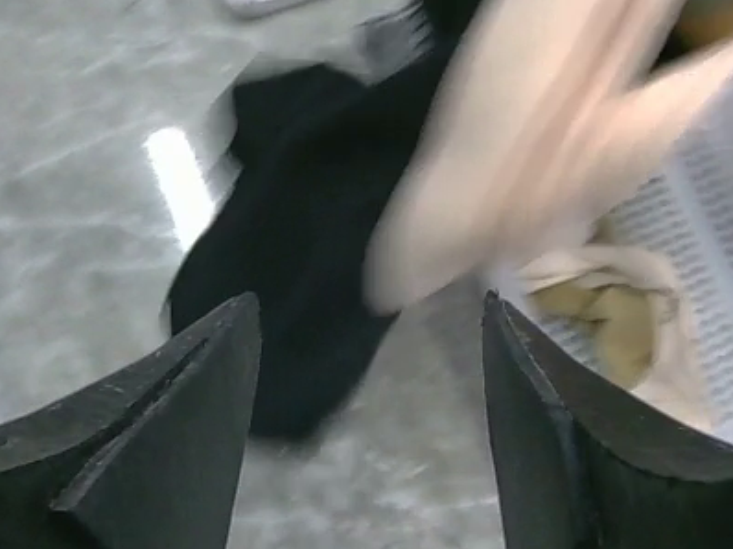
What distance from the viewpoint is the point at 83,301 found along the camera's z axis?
0.444 metres

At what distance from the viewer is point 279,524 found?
0.443 meters

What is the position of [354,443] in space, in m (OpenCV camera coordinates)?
(-0.007, 0.105, 0.463)

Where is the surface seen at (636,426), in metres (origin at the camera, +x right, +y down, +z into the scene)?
(0.031, 0.017, 0.082)

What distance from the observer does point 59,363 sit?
0.433 m

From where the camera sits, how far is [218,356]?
117mm

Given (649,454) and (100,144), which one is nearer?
(649,454)

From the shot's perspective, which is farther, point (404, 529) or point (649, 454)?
point (404, 529)

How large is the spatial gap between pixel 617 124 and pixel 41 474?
0.104 metres

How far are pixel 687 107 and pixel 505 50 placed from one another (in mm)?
34

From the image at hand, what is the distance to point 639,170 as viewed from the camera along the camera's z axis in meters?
0.130

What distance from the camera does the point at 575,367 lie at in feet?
0.339

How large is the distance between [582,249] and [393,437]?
177 millimetres

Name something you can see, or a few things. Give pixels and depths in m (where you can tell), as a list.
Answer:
- blurred waistband (546,137): 0.129 m
- black cloth (291,220)

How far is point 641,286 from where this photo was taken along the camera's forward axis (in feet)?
1.560

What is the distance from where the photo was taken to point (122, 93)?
476 millimetres

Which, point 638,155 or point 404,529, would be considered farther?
point 404,529

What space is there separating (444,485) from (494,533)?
45 mm
